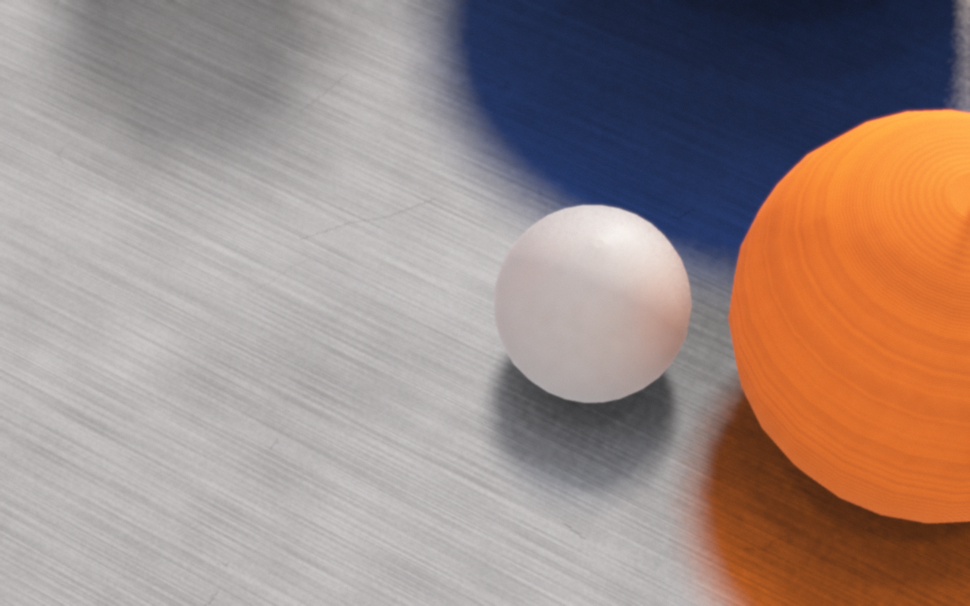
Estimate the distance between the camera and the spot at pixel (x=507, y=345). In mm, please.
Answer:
Around 389 millimeters
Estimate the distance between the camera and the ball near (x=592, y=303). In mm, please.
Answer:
Around 375 millimeters
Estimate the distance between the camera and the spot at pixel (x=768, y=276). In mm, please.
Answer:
Around 358 millimeters
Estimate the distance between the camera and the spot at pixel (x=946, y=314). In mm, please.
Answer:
Around 336 millimeters
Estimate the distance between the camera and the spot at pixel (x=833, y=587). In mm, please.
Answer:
Around 381 millimeters
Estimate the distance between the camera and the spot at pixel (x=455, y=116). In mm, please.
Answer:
Around 449 millimeters
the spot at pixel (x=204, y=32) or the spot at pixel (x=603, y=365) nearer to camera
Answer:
The spot at pixel (x=603, y=365)
